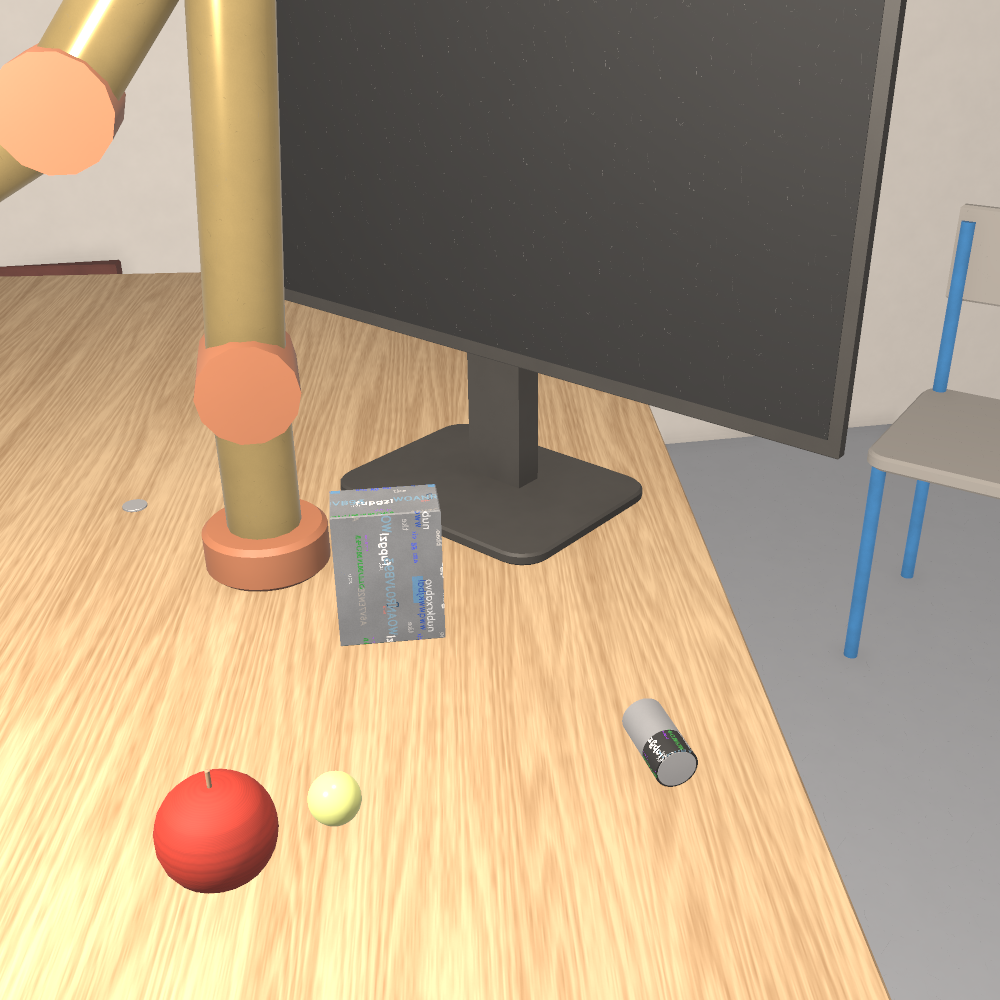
> what depth is the ball at column 334, row 798 at
In cm, please.
I'd say 61.5 centimetres.
> what depth is the battery at column 659, row 742 at
In cm, please.
I'd say 65.3 centimetres.
> what depth is the monitor at column 589, row 220 at
In cm, please.
I'd say 81.2 centimetres.
> what depth is point column 349, row 417 at
In cm, please.
I'd say 113.4 centimetres.
> what depth is the box at column 387, row 564 at
In cm, please.
I'd say 75.9 centimetres.
